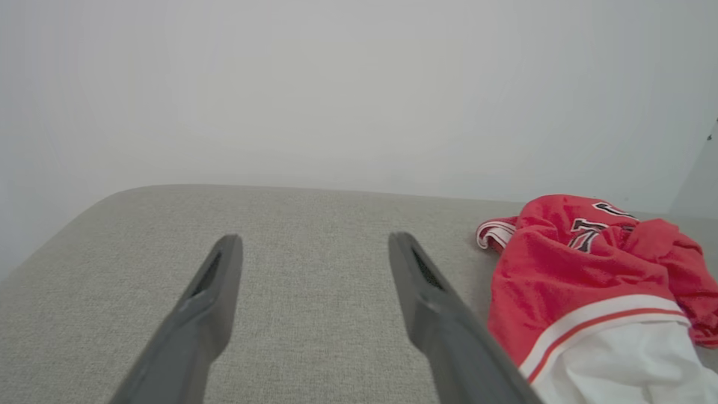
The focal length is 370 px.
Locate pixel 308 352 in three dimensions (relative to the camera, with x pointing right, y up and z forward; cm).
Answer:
(-3.7, -10.8, 26.5)

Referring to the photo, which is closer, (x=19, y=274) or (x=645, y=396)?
(x=645, y=396)

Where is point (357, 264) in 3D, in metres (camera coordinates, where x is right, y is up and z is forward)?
(-0.002, -0.057, 0.343)

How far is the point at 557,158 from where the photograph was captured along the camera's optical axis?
0.741 metres

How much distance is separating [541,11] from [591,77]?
0.162 metres

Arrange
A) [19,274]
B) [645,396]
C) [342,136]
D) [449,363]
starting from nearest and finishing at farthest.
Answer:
[449,363], [645,396], [19,274], [342,136]

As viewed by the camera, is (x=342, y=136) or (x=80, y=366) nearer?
(x=80, y=366)

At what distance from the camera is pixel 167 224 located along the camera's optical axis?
0.399m

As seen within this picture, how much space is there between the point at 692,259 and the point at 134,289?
0.442 m

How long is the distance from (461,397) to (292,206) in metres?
0.383

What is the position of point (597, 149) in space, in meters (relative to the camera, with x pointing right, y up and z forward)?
(0.459, 0.103, 0.750)

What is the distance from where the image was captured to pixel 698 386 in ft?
0.737

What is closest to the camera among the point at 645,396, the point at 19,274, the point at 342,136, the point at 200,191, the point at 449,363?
the point at 449,363

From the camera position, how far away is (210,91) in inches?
21.71

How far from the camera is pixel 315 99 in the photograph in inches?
23.28

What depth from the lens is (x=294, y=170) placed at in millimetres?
641

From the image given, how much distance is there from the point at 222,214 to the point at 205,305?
0.366 m

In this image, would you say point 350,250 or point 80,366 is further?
point 350,250

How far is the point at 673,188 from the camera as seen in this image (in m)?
0.744

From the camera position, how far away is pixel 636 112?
728 mm

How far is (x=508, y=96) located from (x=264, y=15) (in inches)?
16.98

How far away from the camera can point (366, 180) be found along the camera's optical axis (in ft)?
2.222

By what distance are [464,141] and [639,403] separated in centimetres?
50.8
